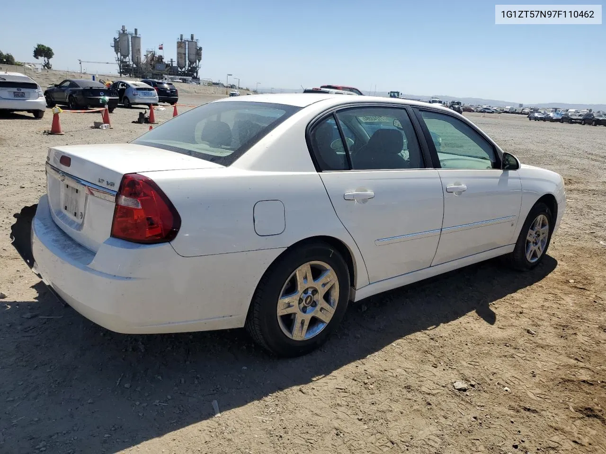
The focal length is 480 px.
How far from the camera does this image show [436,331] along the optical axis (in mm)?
3627

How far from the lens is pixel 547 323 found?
388 cm

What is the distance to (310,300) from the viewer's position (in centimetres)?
306

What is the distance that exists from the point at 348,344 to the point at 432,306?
3.40 ft

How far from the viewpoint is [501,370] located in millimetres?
3168

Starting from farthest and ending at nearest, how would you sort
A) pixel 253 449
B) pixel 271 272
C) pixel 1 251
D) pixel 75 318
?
pixel 1 251 → pixel 75 318 → pixel 271 272 → pixel 253 449

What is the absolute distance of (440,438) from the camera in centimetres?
251

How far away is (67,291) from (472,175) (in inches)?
122

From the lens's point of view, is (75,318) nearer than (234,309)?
No

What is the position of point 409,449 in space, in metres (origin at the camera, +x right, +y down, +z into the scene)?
(0.53, 1.11, 2.41)

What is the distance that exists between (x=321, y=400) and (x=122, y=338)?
1.39 metres

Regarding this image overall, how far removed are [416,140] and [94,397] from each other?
9.21ft

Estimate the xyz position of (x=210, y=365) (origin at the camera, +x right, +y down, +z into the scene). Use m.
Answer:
(-0.57, 0.86, 2.99)

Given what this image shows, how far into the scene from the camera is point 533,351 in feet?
11.3

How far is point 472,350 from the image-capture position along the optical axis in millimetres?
3389

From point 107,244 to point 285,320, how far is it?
45.9 inches

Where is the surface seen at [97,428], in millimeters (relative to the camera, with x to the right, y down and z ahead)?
(-1015, 997, 2387)

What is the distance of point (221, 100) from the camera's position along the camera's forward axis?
3873 millimetres

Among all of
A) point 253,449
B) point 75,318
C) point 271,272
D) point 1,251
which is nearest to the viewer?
point 253,449

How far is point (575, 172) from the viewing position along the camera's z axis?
11.8 meters

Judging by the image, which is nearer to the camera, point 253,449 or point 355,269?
point 253,449

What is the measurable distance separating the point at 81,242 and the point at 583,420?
3.02 metres
